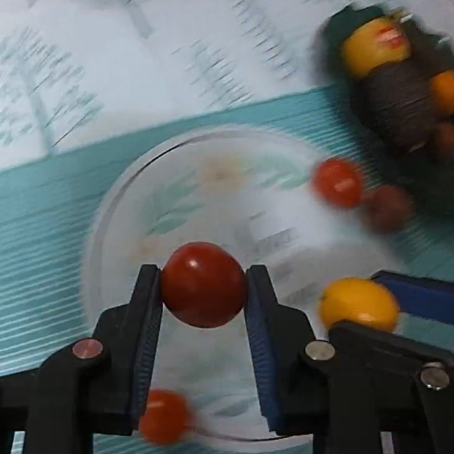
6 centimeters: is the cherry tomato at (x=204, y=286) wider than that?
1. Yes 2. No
2
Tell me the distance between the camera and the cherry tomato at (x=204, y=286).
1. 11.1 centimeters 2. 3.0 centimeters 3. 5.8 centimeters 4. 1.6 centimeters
1
